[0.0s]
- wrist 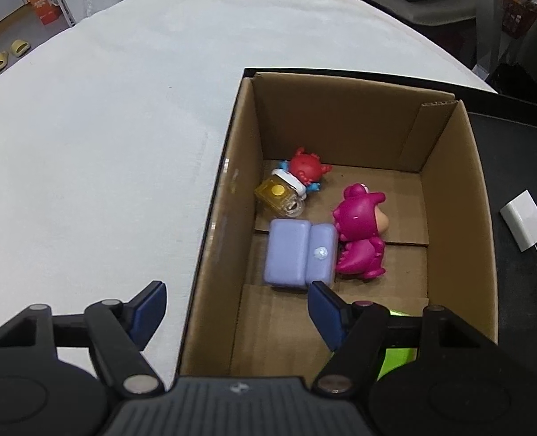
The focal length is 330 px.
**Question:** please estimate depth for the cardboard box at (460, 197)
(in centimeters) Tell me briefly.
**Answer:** 17.6 centimeters, roughly.

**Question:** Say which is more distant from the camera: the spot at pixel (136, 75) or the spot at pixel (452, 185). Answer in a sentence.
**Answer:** The spot at pixel (136, 75), it's more distant.

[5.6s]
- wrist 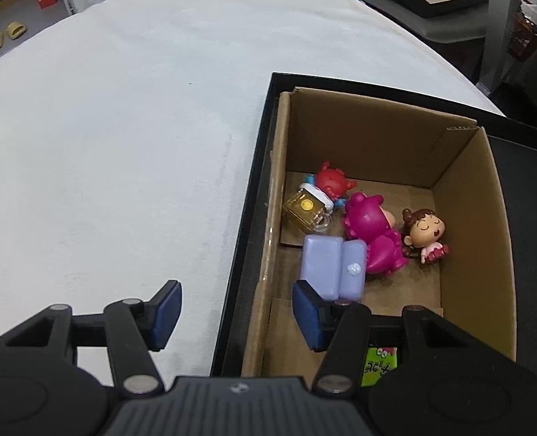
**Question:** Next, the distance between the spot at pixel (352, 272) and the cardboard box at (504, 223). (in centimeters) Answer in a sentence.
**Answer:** They're about 10.3 centimeters apart.

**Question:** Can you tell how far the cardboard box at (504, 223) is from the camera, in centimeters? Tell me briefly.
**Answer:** About 16.3 centimeters.

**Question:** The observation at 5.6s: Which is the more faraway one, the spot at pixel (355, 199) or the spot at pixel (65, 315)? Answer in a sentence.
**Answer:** The more distant is the spot at pixel (355, 199).

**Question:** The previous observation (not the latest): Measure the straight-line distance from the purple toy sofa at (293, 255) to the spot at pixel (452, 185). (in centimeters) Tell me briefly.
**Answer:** Roughly 11.1 centimeters in a straight line.

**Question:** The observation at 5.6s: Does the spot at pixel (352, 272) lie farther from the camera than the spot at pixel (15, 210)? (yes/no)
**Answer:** No.

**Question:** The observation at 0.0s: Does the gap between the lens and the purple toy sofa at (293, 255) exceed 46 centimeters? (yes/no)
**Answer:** No.

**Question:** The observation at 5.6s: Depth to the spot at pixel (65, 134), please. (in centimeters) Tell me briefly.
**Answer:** Close to 30.5 centimeters.

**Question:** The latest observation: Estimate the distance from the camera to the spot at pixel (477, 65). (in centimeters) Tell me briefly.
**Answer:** Roughly 59.3 centimeters.

